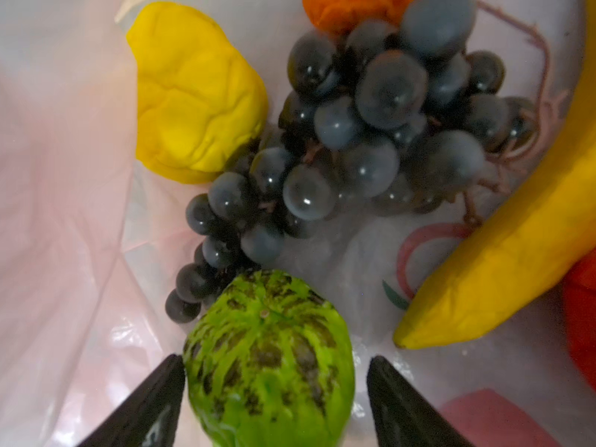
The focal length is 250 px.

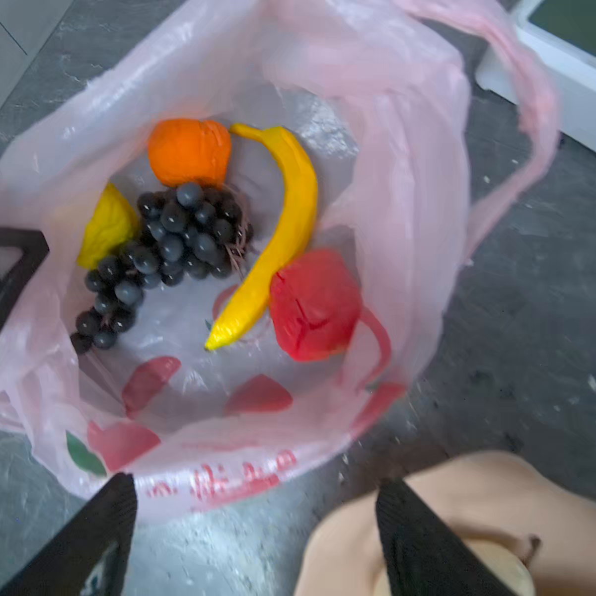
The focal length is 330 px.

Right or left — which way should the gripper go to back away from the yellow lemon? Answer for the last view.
right

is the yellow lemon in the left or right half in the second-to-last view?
left

